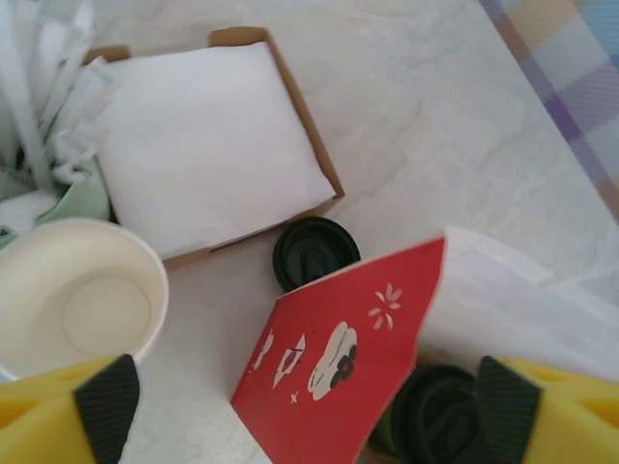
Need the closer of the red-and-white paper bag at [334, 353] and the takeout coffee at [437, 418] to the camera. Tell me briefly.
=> That's the red-and-white paper bag.
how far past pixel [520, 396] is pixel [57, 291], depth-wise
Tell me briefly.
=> Around 0.178 m, I think.
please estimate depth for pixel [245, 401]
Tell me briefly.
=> Approximately 0.295 m.
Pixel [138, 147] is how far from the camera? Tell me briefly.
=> Somewhere near 0.345 m.
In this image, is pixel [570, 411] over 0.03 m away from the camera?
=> yes
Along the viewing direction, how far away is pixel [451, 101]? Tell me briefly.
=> Its depth is about 0.555 m.
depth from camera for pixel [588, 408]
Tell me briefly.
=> About 0.069 m.
